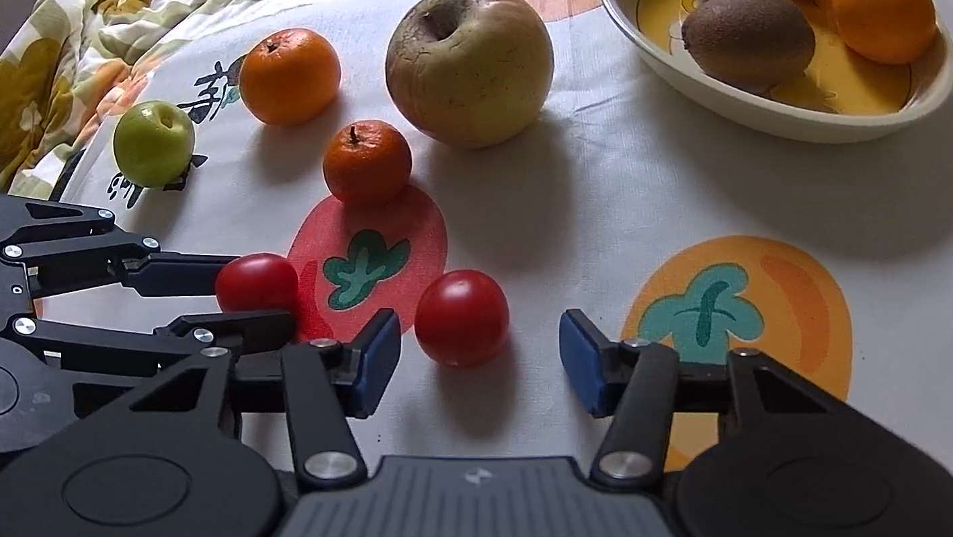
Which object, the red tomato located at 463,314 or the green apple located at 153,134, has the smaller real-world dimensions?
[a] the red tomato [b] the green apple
a
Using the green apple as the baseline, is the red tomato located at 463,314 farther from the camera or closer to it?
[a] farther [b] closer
b
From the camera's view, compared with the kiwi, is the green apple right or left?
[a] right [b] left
b
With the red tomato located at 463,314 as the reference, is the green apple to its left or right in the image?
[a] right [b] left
b
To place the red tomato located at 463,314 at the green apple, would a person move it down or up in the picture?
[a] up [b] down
a
